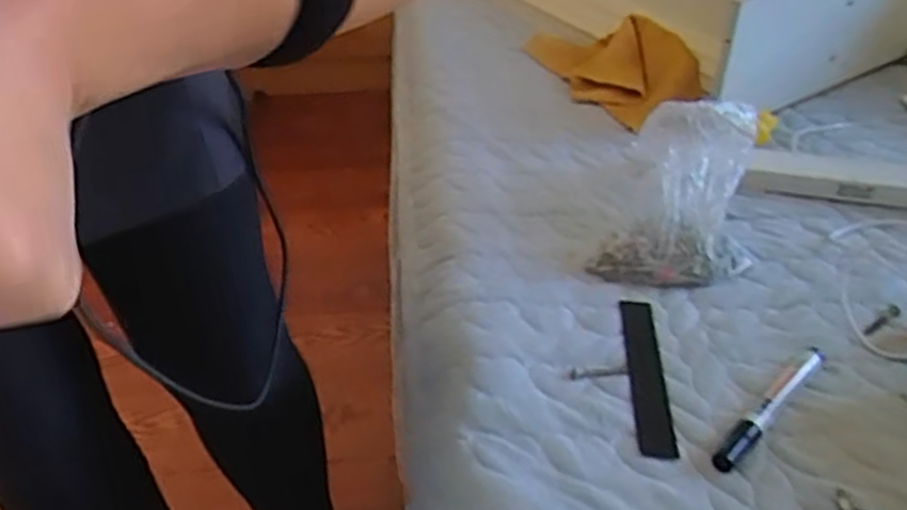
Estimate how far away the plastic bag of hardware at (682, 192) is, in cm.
65.6
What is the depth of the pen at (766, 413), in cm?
49.4
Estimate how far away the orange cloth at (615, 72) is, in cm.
90.2
